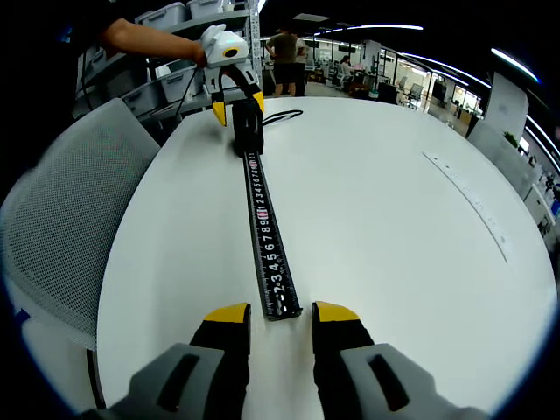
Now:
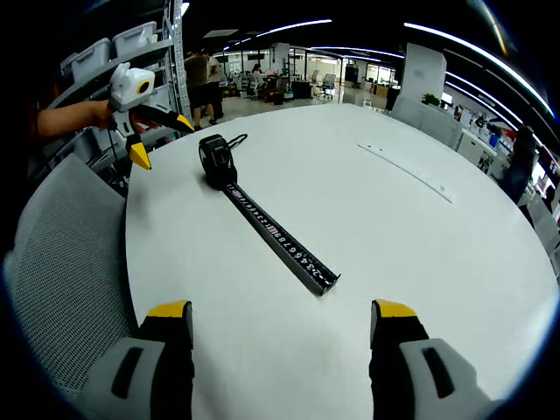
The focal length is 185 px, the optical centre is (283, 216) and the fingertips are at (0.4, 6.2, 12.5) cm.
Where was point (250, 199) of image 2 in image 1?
[262, 174]
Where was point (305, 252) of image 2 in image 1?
[282, 257]
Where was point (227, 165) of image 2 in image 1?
[254, 131]
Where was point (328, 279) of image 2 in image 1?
[288, 305]
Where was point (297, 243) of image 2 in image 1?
[279, 241]
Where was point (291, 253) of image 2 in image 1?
[265, 251]
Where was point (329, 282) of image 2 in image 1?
[287, 310]
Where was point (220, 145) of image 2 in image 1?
[250, 108]
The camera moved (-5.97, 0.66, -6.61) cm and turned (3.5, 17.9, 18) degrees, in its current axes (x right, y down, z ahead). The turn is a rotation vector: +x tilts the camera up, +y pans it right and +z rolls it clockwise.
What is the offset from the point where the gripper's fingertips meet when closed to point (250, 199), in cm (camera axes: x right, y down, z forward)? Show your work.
In image 1: (262, 174)
Lens distortion: small
Without the rotation = (262, 174) rotated by (-3.5, -17.9, -18) degrees = (189, 201)
Parallax in x = 189 - 250 = -61 px
Pixels from centre = 189 - 283 = -94 px
Depth = (focal length * move right - pixels from centre * move ahead) / parallax = (185 * (-5.97) - (-94) * (-6.61)) / (-61) = (-1104.45 - 621.34) / (-61) = -1725.79 / (-61) = 28.3 cm
Right of the camera = (x - centre x) * depth / focal length = (250 - 283) * 28.3 / 185 = -5.0 cm
Down from the camera = (y - centre y) * depth / focal length = (199 - 216) * 28.3 / 185 = -2.6 cm
Offset = (right, down, depth) - fingertips = (-5.0, -2.6, 28.3) - (0.4, 6.2, 12.5) = (-5.4, -8.8, 15.8) cm
Between the fingers? no
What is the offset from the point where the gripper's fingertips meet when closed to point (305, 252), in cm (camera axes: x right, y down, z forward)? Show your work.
In image 1: (282, 257)
Lens distortion: small
Without the rotation = (282, 257) rotated by (-3.5, -17.9, -18) degrees = (238, 278)
Parallax in x = 238 - 305 = -67 px
Pixels from centre = 238 - 283 = -45 px
Depth = (focal length * move right - pixels from centre * move ahead) / parallax = (185 * (-5.97) - (-45) * (-6.61)) / (-67) = (-1104.45 - 297.45) / (-67) = -1401.9 / (-67) = 20.9 cm
Right of the camera = (x - centre x) * depth / focal length = (305 - 283) * 20.9 / 185 = 2.5 cm
Down from the camera = (y - centre y) * depth / focal length = (252 - 216) * 20.9 / 185 = 4.1 cm
Offset = (right, down, depth) - fingertips = (2.5, 4.1, 20.9) - (0.4, 6.2, 12.5) = (2.1, -2.1, 8.4) cm
Between the fingers? no
